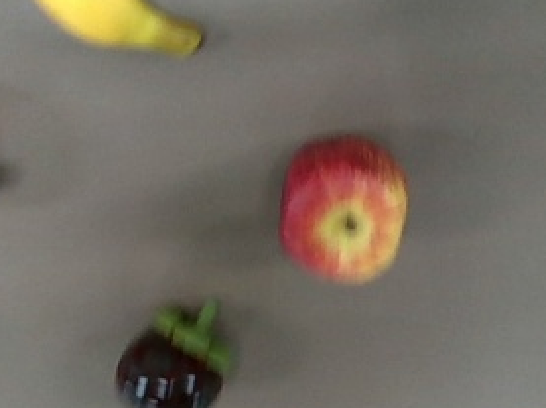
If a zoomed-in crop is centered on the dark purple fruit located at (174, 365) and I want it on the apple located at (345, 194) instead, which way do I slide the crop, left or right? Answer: right
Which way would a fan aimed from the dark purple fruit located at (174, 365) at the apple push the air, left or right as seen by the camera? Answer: right
